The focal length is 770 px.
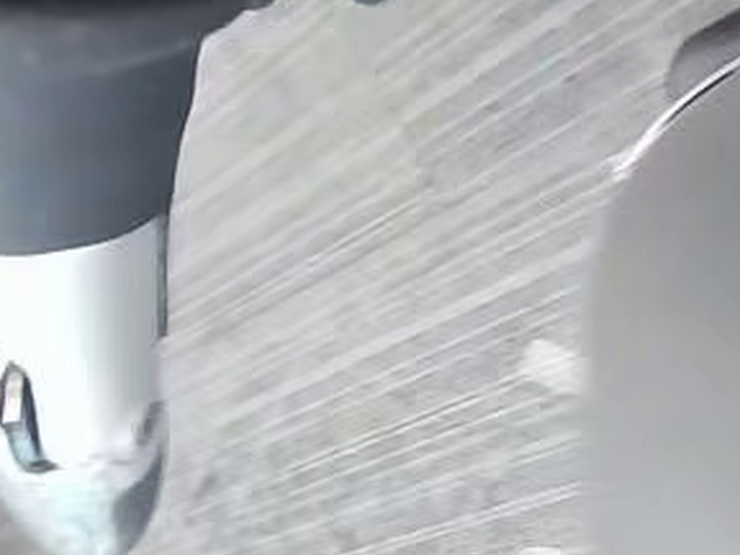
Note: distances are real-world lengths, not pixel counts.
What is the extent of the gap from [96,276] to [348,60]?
57.6 cm

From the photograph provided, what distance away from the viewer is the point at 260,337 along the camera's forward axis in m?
0.752

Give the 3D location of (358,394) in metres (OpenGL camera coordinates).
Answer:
(-0.011, -0.108, -0.726)

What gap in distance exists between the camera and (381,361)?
2.334ft

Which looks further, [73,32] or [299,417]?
[299,417]

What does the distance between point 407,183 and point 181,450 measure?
38.1 cm

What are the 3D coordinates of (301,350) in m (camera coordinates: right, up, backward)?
(-0.065, -0.069, -0.739)

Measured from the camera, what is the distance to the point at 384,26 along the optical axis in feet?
2.128

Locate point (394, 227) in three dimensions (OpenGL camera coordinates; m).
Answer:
(0.021, 0.044, -0.681)

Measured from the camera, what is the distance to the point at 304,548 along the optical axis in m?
0.784

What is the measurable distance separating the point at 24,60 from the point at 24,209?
0.045m

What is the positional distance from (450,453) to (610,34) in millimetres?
374

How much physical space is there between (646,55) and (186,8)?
0.580 meters

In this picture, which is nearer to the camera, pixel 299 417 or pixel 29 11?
pixel 29 11

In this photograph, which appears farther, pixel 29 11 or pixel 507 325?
pixel 507 325

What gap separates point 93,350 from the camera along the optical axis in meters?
0.130

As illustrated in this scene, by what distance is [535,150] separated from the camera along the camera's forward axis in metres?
0.627

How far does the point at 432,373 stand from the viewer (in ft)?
2.285

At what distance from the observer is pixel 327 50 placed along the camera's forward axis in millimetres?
670

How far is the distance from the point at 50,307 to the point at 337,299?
593 mm

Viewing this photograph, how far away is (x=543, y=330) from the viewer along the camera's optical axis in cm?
65.3
